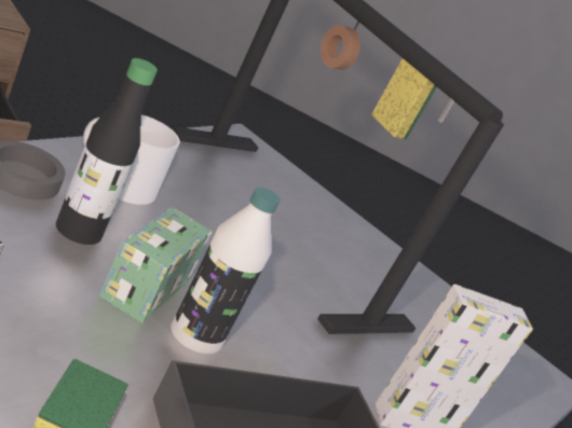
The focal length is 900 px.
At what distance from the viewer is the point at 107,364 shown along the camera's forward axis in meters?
0.92

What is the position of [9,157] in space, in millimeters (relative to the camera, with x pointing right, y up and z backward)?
(-361, 73, -1173)

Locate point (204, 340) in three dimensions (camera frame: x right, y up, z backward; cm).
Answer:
(-9.1, -14.1, -99.9)

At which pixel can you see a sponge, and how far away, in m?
(79,410), 0.801 m

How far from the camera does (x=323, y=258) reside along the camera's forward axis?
4.392ft

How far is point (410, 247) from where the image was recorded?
3.790ft

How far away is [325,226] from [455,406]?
46.3 centimetres

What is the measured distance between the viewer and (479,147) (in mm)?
1089

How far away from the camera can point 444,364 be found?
39.60 inches

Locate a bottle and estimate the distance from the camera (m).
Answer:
(106, 161), 1.036 m

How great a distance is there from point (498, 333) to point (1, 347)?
52.3 cm

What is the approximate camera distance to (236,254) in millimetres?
950

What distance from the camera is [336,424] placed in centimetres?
100.2

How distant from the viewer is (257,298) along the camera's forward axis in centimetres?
116.1

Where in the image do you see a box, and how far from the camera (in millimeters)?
(154,264), 976 millimeters
